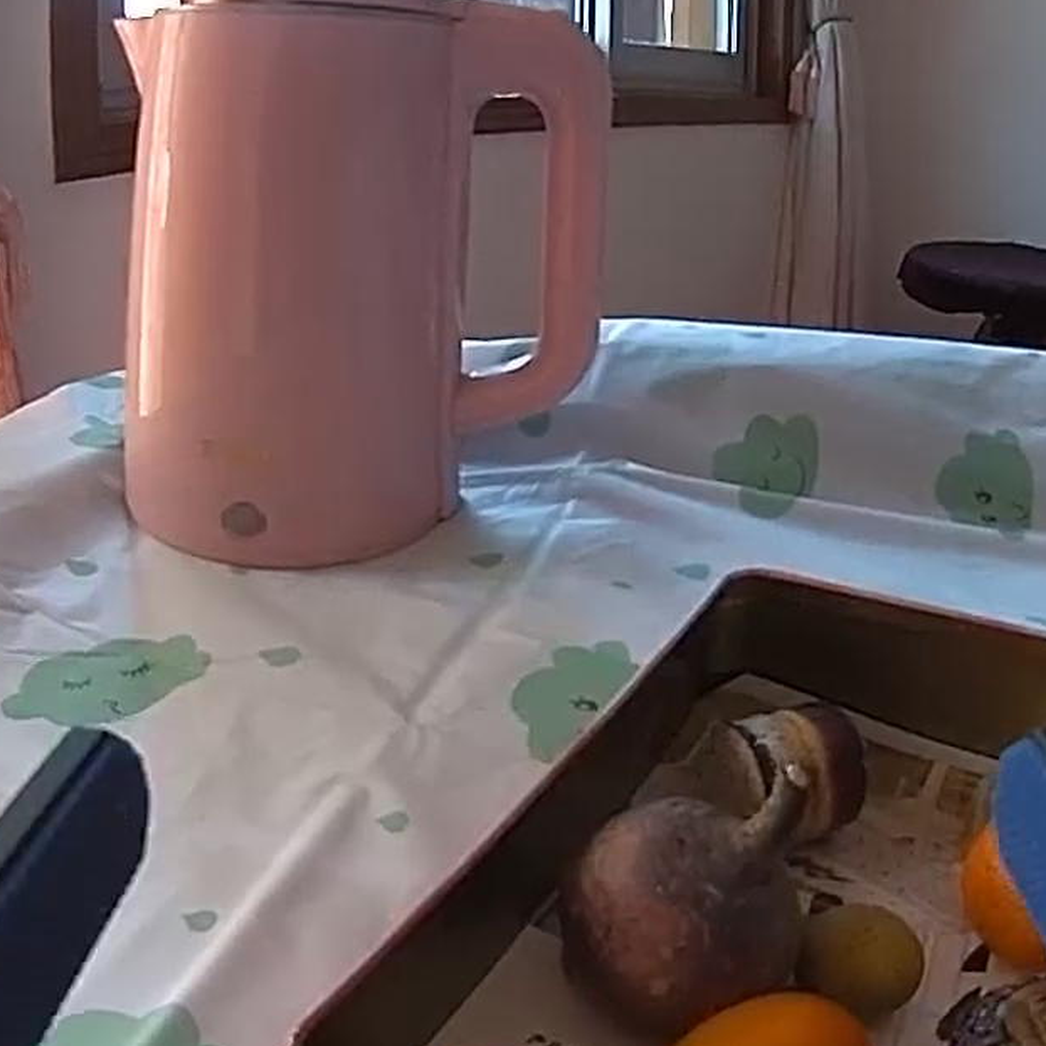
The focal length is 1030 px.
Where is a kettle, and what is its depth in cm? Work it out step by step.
Pixel: (301, 390)
Opposite edges: (129, 273), (600, 265)
Apparent span = sqrt((600 - 129)^2 + (273 - 265)^2) = 471 px
Physical span: about 18.0 cm
Distance = focal length * physical span / apparent span = 1030 * 18.0 / 471 = 39.4 cm
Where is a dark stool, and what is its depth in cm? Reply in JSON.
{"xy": [1038, 300], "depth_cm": 190.3}
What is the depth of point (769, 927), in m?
0.171
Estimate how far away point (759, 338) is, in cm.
47.4
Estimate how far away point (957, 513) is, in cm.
41.2
